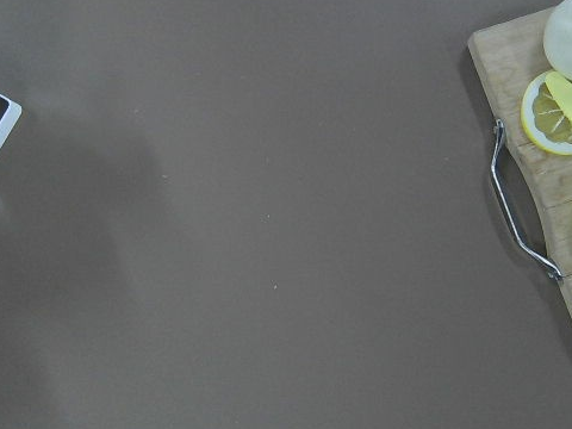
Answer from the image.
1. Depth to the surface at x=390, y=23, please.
approx. 38.6 centimetres
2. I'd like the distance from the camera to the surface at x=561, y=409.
approx. 34.6 centimetres
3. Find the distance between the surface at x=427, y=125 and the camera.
approx. 37.5 centimetres
